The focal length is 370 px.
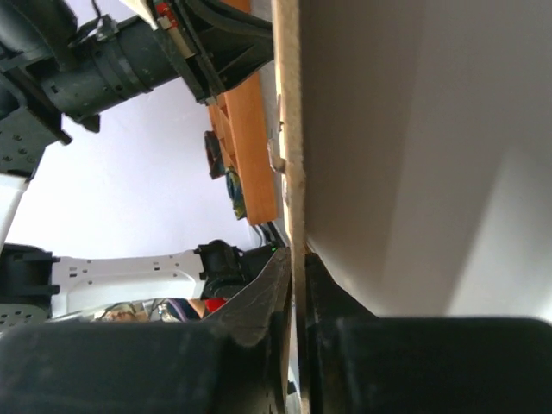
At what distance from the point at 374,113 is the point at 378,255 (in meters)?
0.114

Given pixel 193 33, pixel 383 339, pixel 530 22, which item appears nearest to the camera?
pixel 383 339

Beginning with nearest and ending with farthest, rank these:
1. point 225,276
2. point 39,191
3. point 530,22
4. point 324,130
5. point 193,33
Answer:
point 530,22 < point 193,33 < point 324,130 < point 225,276 < point 39,191

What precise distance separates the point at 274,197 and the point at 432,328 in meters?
0.572

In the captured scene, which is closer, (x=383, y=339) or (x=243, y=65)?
(x=383, y=339)

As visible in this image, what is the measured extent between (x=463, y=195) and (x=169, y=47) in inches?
9.51

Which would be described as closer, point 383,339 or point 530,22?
point 383,339

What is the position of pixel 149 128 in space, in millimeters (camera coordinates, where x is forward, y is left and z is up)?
(767, 250, 158)

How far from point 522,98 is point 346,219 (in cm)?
21.4

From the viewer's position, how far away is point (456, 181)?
0.603 feet

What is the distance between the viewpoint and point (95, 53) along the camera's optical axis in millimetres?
309

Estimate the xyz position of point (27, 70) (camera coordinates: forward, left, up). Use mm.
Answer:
(305, 193, 106)

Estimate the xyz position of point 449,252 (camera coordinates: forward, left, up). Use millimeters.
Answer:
(203, -98, -26)

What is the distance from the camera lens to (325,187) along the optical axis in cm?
37.4

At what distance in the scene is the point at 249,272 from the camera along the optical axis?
60.8cm

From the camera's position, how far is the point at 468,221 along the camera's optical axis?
182 mm

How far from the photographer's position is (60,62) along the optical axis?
301 mm

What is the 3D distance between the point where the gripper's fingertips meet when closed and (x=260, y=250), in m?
0.487

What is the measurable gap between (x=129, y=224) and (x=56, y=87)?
591 mm

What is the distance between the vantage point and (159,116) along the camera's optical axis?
76.0 centimetres

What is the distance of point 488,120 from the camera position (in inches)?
6.06

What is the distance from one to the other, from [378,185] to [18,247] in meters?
0.462

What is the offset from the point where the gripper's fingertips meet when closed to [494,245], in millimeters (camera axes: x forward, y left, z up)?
(20, -96, 2)

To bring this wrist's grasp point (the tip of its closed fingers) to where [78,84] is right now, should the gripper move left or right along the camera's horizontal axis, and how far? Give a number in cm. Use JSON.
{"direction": "left", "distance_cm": 16.8}

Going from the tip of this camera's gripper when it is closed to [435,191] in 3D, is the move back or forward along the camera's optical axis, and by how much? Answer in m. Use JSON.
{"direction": "forward", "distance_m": 0.054}

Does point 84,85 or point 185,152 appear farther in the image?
point 185,152

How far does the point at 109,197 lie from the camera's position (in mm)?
819
